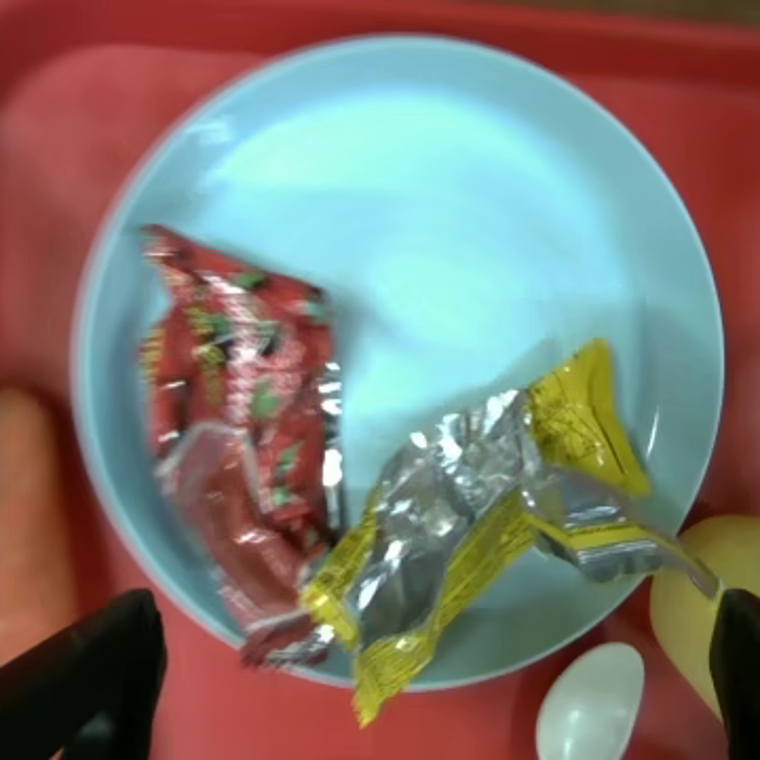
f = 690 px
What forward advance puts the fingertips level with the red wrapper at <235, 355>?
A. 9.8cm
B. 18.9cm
A
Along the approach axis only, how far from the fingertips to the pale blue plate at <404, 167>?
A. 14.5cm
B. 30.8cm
A
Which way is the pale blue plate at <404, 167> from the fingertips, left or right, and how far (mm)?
Left 12mm.
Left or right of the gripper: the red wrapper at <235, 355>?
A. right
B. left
B
